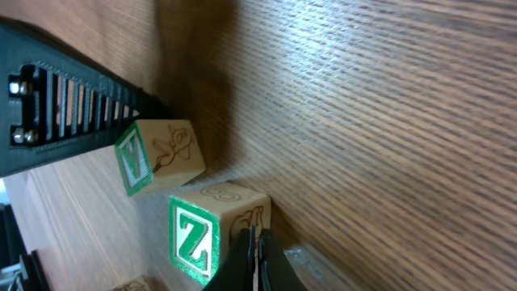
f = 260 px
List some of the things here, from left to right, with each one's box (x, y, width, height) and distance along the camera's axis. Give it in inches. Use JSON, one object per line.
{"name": "wooden letter block", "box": [169, 183, 102, 102], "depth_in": 3.7}
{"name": "clear plastic object", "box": [284, 245, 82, 46], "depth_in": 3.9}

